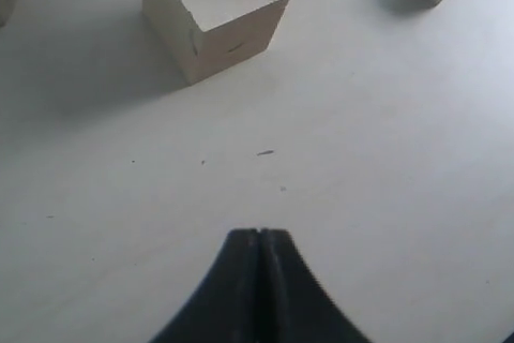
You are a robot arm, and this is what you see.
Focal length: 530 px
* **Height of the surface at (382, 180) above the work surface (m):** 0.00
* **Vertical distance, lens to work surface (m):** 0.38
